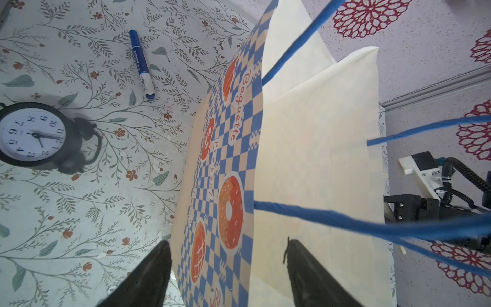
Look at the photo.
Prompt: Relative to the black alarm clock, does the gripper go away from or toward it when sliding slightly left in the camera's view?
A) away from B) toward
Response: B)

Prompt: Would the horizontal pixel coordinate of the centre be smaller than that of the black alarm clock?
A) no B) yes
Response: A)

